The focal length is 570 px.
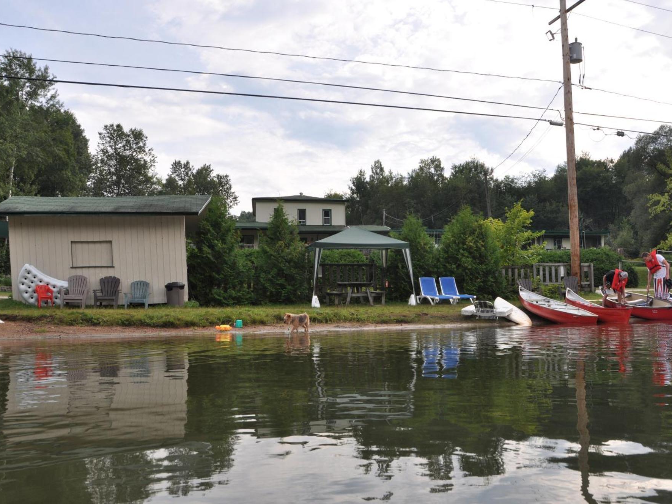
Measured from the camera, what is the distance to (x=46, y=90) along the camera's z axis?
48.4 meters

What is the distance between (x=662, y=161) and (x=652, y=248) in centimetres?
818

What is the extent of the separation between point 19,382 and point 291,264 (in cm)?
1417

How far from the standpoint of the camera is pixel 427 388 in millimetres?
7192

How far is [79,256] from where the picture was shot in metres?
21.0

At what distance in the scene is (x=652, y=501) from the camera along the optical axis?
339cm

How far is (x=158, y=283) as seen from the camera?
69.1 ft

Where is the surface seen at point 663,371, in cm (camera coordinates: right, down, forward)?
(476, 174, 824)

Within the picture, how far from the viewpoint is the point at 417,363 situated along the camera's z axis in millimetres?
9485

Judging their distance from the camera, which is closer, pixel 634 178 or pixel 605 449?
pixel 605 449

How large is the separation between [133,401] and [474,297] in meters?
15.2

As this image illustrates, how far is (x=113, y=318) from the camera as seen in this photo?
16759 mm

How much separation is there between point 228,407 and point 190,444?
1.44 meters

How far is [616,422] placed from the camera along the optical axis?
5296 millimetres

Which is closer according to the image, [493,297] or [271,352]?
[271,352]

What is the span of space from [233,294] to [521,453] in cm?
1773

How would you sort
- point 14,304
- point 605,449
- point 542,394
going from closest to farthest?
1. point 605,449
2. point 542,394
3. point 14,304

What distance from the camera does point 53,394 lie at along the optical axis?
7301 mm

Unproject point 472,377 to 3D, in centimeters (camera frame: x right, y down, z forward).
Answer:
(191, 175, 795)

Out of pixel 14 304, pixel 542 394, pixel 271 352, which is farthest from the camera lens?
pixel 14 304

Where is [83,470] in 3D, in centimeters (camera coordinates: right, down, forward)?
(-184, 160, 425)

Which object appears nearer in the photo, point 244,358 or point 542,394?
point 542,394

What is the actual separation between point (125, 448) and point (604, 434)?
13.3 feet
